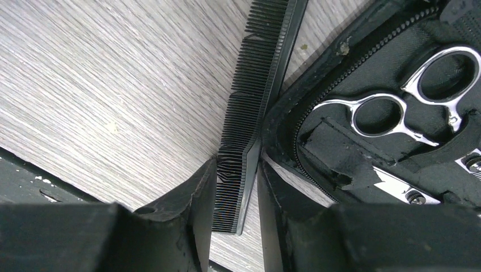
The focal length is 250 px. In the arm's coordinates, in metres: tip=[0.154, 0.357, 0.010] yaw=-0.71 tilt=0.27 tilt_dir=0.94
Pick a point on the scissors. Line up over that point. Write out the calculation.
Scissors: at (411, 87)
Where the gripper would land: (236, 164)
Gap right in the picture: about 0.077 m
Gap up in the picture: about 0.058 m
Picture right, in the arm's axes = (cos(yaw), sin(yaw)) = (cos(-0.71), sin(-0.71)) = (0.758, -0.652)
Picture up, in the arm's axes = (-sin(yaw), cos(yaw)) = (0.652, 0.758)
Move = gap right * picture right + gap up * picture up = 0.077 * (0.758, -0.652) + 0.058 * (0.652, 0.758) = (0.096, -0.006) m
Target = tip + move = (0.154, 0.357) + (0.096, -0.006) = (0.250, 0.351) m
Distance to move = sqrt(0.096^2 + (-0.006)^2) = 0.096 m
Lined up before the move (within 0.02 m)? 0.096 >= 0.02, so no
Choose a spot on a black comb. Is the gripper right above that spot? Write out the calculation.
Black comb: at (274, 19)
Where the gripper would land: (236, 164)
Gap right in the picture: about 0.016 m
Gap up in the picture: about 0.082 m
Picture right, in the arm's axes = (cos(yaw), sin(yaw)) = (cos(-0.71), sin(-0.71)) = (0.758, -0.652)
Picture up, in the arm's axes = (-sin(yaw), cos(yaw)) = (0.652, 0.758)
Move = gap right * picture right + gap up * picture up = 0.016 * (0.758, -0.652) + 0.082 * (0.652, 0.758) = (0.066, 0.052) m
Target = tip + move = (0.154, 0.357) + (0.066, 0.052) = (0.220, 0.409) m
Distance to move = sqrt(0.066^2 + 0.052^2) = 0.084 m
Lined up (within 0.02 m)? 0.084 >= 0.02, so no
